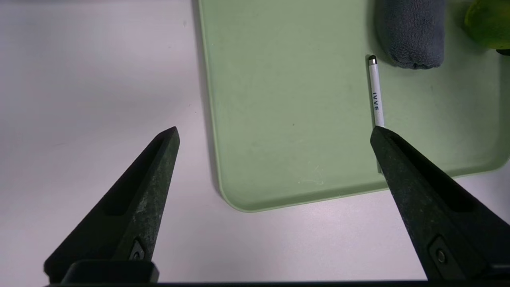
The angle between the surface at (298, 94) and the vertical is 89 degrees.
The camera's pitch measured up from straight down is 12 degrees.
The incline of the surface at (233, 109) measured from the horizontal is 0 degrees.
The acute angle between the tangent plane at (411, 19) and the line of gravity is 60 degrees.
